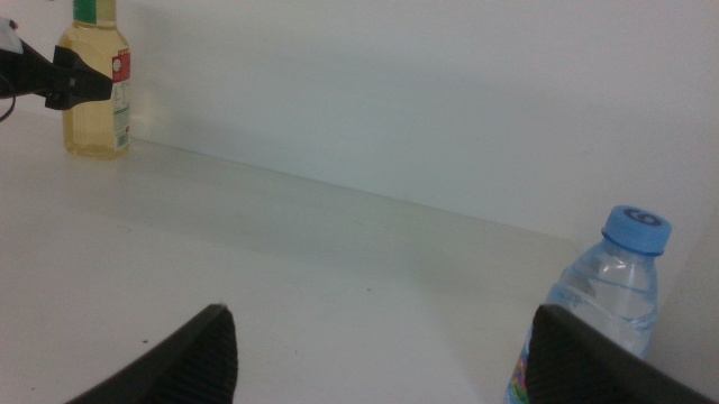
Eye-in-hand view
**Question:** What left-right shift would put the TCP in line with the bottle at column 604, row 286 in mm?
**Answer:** 123 mm to the right

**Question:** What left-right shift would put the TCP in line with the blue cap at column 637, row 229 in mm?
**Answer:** 131 mm to the right

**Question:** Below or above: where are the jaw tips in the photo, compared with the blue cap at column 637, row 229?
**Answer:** below

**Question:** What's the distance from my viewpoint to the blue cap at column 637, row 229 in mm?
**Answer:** ~254 mm

